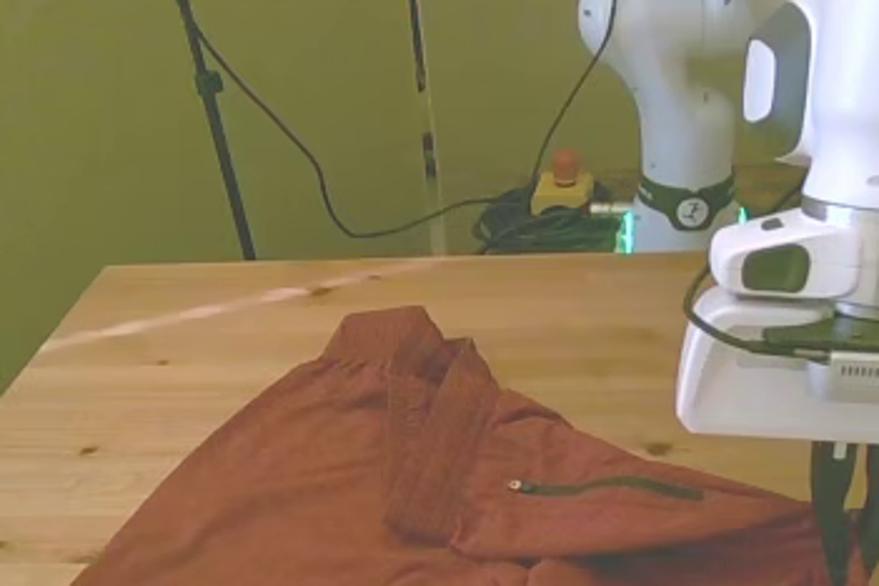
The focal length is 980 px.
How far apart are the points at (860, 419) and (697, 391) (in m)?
0.084
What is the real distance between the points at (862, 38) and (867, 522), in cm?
25.0
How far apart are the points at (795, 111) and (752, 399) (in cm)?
14.7
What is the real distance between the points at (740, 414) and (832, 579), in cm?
11.3
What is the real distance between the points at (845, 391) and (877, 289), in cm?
6.4
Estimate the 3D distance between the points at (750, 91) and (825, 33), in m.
0.082
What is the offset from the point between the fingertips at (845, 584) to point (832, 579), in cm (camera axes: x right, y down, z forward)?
-1.1, -0.6, -1.2
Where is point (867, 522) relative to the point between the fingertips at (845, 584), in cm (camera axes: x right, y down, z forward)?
0.4, -4.0, -2.4
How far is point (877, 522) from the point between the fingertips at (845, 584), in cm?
4.8
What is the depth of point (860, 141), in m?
0.448
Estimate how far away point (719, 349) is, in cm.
49.4
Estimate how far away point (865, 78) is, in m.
0.437
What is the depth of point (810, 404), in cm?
50.0
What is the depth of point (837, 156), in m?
0.460
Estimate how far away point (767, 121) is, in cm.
51.0
